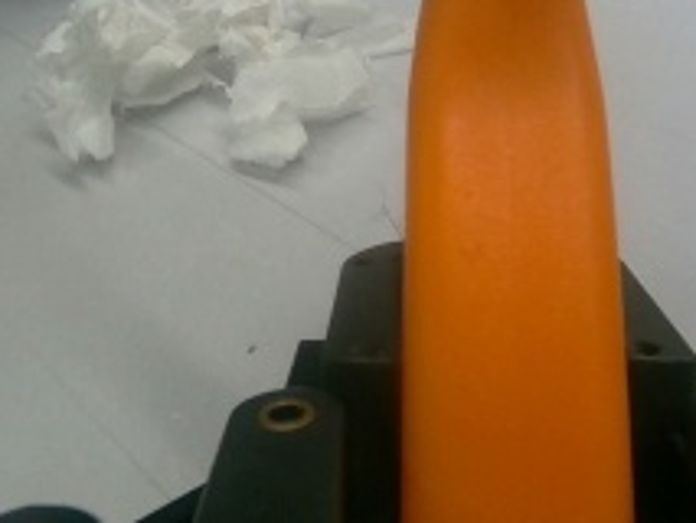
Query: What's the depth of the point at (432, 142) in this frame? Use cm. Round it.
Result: 8 cm.
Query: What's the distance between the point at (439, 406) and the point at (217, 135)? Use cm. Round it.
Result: 24 cm.
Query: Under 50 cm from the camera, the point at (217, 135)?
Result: Yes.
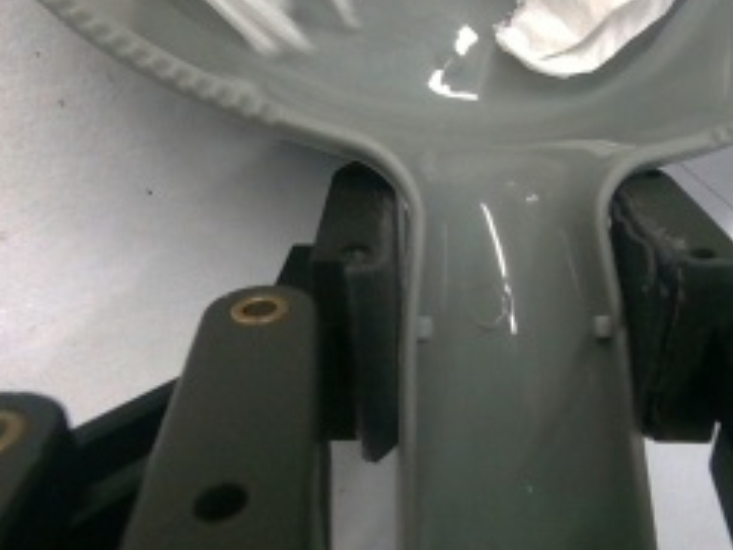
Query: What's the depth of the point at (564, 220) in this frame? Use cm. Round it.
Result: 9 cm.
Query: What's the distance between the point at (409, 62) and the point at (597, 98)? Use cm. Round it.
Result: 4 cm.
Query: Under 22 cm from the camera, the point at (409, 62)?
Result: Yes.
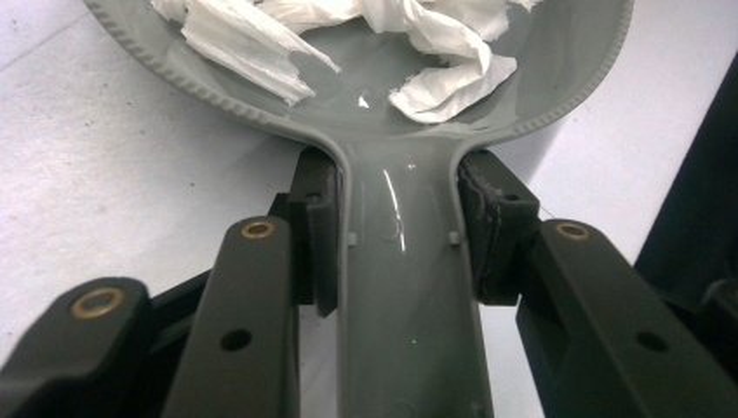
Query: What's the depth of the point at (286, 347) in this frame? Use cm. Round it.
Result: 5 cm.
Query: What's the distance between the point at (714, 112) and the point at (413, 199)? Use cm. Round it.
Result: 17 cm.
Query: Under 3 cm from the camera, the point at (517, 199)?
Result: No.
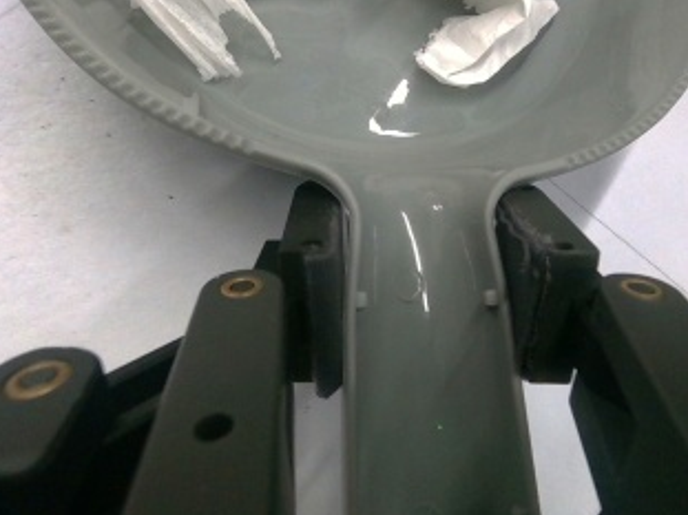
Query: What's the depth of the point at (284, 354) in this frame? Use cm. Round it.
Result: 7 cm.
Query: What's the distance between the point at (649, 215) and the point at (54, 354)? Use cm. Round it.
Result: 15 cm.
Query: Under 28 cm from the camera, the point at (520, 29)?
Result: Yes.
